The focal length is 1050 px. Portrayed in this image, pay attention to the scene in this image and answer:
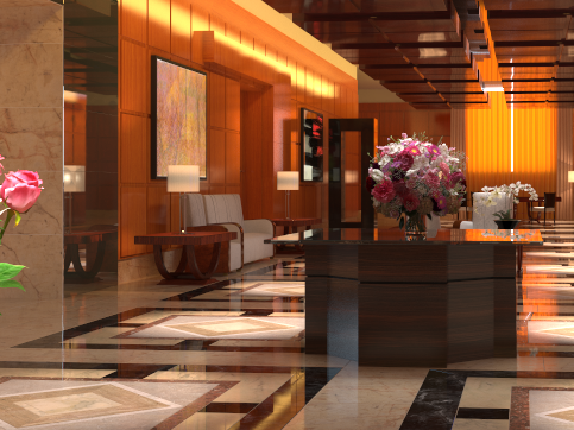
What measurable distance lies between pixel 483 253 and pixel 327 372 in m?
1.20

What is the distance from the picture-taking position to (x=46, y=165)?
10171 mm

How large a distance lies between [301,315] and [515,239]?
299 cm

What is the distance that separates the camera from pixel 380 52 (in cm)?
1749

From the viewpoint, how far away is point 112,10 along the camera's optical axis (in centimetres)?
1122

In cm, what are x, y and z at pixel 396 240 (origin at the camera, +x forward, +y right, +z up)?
(595, 62, -15)

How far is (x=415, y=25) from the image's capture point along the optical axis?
1444 cm

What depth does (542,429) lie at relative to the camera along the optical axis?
14.7 feet

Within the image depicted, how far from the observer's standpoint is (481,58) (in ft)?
82.9

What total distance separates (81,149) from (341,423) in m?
6.42

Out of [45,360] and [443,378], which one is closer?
[443,378]

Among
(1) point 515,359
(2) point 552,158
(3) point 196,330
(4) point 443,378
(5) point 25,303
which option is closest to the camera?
(4) point 443,378

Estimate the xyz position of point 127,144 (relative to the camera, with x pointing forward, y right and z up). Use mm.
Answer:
(11825, -1732, 781)

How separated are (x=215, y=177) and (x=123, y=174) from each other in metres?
3.45

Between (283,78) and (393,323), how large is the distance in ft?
41.7

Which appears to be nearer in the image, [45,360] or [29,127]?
[45,360]

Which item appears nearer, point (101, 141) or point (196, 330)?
point (196, 330)

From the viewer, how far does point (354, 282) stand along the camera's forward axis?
635 cm

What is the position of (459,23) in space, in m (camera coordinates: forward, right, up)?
(15.57, 2.58, 2.88)

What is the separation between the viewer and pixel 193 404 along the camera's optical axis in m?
5.19

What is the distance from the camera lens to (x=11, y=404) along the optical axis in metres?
5.30

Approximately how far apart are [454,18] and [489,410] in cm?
1039

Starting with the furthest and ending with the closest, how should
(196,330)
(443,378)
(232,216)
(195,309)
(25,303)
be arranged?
(232,216), (25,303), (195,309), (196,330), (443,378)
